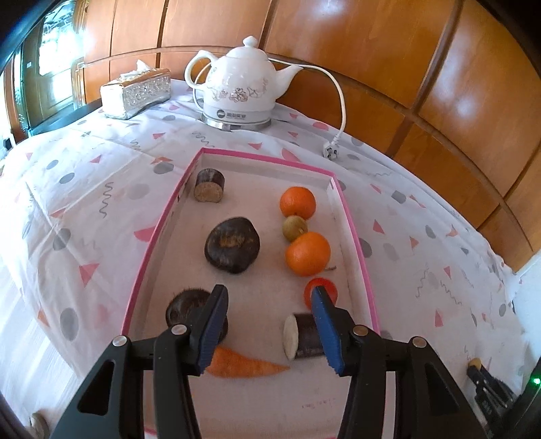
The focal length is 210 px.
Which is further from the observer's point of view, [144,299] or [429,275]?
[429,275]

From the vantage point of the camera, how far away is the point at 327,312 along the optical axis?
3.38 inches

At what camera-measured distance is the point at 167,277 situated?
16.0 centimetres

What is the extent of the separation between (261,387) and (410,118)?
53.8cm

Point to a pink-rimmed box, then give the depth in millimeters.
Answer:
(340,223), 236 millimeters

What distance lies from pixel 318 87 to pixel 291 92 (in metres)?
0.066

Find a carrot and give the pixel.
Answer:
(249, 366)

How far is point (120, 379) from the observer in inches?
1.63

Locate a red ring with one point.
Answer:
(331, 286)

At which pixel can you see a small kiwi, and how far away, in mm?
(294, 228), 202 mm

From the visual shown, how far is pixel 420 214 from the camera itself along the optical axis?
324 mm

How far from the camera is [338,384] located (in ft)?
0.431

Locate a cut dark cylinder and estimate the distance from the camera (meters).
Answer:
[303,336], 0.122 meters

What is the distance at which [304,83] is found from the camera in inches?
15.04

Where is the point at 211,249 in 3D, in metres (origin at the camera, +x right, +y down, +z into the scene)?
(-0.047, 0.012, 0.166)

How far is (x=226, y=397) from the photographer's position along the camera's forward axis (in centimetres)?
11.2

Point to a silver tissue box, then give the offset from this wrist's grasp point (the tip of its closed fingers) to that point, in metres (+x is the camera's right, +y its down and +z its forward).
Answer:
(137, 93), offset (-0.309, -0.369, 0.199)

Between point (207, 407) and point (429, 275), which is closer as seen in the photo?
point (207, 407)

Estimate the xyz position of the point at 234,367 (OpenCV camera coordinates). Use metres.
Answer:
(-0.022, 0.087, 0.115)

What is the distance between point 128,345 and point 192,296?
0.244ft

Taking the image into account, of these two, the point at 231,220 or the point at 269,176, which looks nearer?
the point at 231,220

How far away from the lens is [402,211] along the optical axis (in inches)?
12.71

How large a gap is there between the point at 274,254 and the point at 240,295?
55 millimetres
